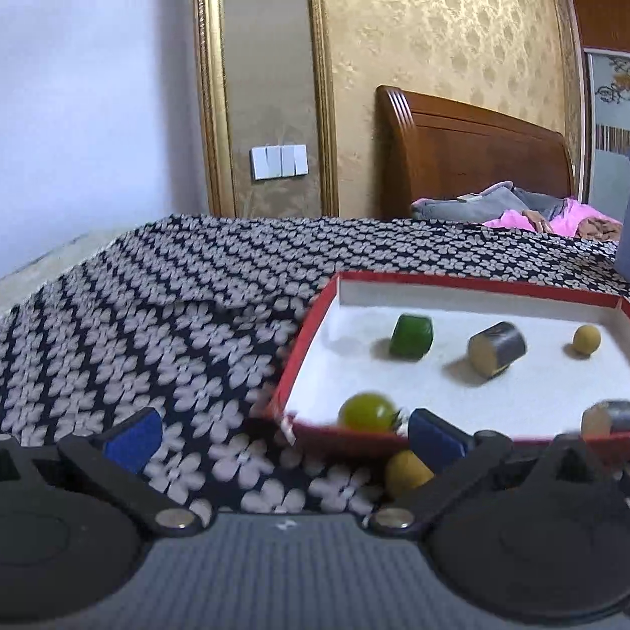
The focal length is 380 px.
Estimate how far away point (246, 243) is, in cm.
57.1
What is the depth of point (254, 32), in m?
0.799
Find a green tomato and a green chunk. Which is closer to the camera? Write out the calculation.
Green tomato: at (368, 411), depth ~ 19.5 cm
Green chunk: at (412, 336), depth ~ 26.8 cm
Depths: 19.5 < 26.8
Answer: green tomato
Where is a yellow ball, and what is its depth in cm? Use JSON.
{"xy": [588, 336], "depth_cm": 24.1}
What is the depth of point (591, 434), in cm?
16.7
